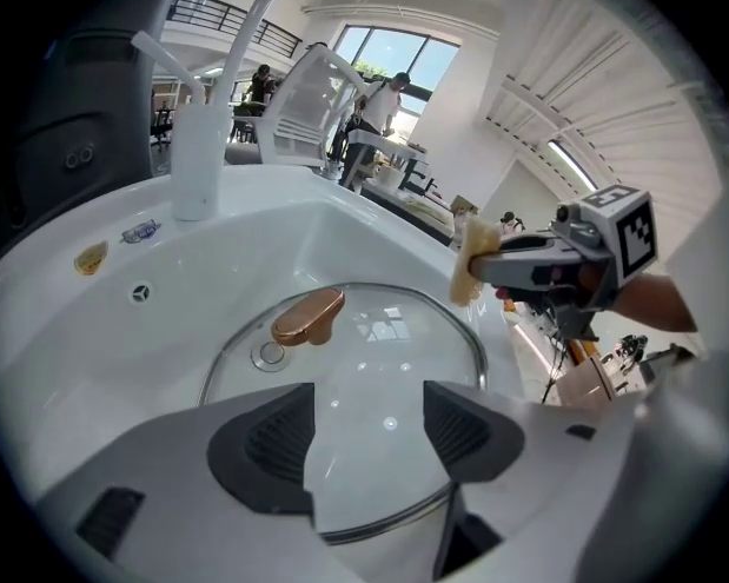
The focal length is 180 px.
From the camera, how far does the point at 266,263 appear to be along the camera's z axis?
256 millimetres

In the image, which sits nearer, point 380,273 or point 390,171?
point 380,273

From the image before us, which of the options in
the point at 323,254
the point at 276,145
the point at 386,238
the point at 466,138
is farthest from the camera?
the point at 466,138

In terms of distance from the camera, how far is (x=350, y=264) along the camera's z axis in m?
0.325

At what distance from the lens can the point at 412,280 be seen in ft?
0.976

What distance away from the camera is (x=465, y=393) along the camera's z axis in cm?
6.2

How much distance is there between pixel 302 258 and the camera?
32.9cm

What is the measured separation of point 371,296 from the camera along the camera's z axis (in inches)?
12.57

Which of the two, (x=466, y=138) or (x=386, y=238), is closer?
(x=386, y=238)

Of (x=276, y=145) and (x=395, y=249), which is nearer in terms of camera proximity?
(x=395, y=249)

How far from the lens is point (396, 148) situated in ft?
4.060

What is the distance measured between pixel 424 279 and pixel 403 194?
58.2 centimetres

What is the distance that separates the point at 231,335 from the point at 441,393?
28.5cm

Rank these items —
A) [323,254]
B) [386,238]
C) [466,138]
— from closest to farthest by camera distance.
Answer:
[386,238] → [323,254] → [466,138]

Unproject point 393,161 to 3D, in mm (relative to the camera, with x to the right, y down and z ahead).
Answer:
(247, -1119, 1311)

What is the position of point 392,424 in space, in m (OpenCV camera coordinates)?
(0.041, 0.199, 0.224)

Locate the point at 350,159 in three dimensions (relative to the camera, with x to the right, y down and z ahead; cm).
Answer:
(-14.5, -129.3, 149.4)

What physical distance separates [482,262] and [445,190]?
4.416 m

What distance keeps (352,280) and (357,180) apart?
173.9 centimetres

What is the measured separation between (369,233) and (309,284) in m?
0.150

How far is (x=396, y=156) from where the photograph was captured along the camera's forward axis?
127.8cm

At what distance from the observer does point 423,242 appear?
307mm

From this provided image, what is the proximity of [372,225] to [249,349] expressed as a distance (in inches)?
11.11
